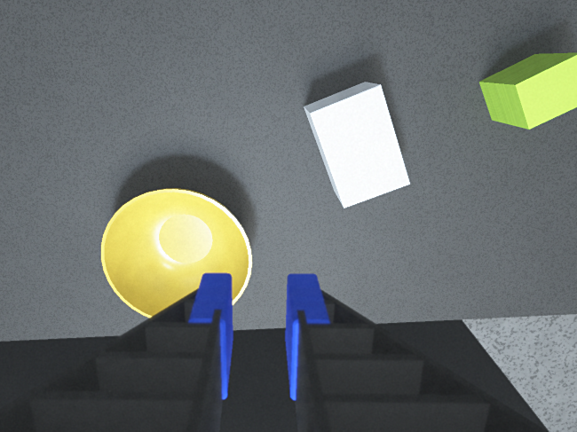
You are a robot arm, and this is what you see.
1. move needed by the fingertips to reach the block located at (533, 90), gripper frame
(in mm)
Right 227 mm, up 46 mm, forward 250 mm.
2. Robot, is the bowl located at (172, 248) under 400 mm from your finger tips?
Yes.
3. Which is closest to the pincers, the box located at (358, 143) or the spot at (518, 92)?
The box located at (358, 143).
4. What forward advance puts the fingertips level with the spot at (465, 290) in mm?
Around 313 mm.
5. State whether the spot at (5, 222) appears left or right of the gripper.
Left.
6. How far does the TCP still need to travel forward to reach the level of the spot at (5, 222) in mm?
Around 311 mm.
